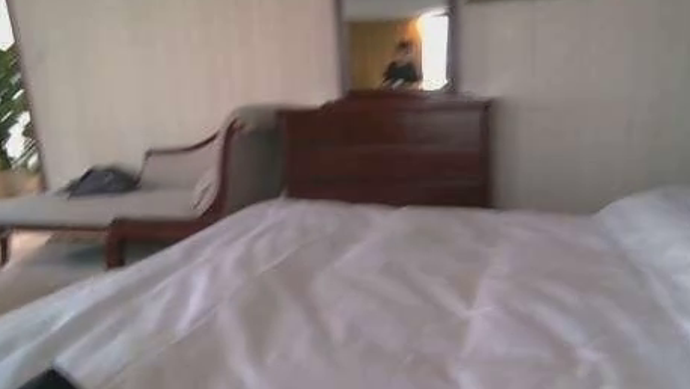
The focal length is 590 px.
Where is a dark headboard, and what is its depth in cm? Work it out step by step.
Location: (401, 150)
Endpoints: (285, 150), (488, 150)
Span in pixels = 488 - 285 = 203 px
Real span: about 108.9 cm
Depth = focal length * real span / span in pixels = 590 * 108.9 / 203 = 316.5 cm
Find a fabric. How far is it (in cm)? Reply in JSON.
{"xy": [398, 335], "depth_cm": 78.6}
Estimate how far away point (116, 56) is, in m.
3.839
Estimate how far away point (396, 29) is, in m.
3.311
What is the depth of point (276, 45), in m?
3.543
